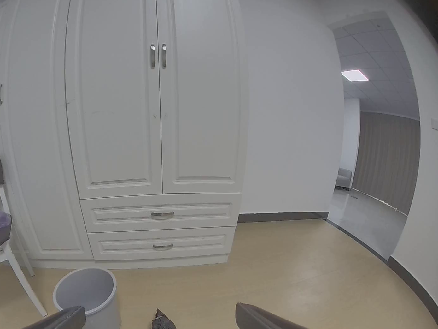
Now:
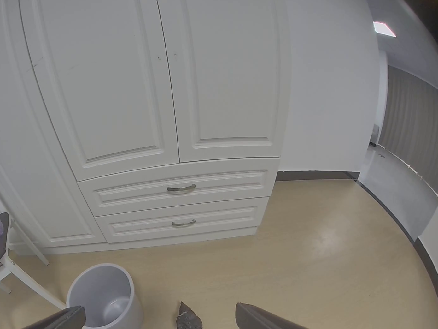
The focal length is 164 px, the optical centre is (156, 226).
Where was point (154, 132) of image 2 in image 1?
[145, 168]
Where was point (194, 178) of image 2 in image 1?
[173, 207]
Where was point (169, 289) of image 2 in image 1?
[147, 303]
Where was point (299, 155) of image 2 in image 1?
[268, 199]
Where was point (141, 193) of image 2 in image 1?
[129, 215]
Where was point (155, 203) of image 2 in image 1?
[140, 226]
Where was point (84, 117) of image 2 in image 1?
[96, 150]
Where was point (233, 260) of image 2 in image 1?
[206, 281]
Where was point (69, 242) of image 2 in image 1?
[58, 256]
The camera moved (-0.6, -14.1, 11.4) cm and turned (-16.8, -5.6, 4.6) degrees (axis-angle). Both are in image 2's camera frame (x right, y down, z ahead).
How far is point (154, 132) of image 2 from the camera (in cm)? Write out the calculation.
Match in image 1: (145, 168)
Lens distortion: too large to triangulate
Depth ≈ 47.7 cm
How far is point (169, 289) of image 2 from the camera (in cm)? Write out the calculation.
Match in image 1: (147, 303)
Lens distortion: too large to triangulate
Depth ≈ 69.2 cm
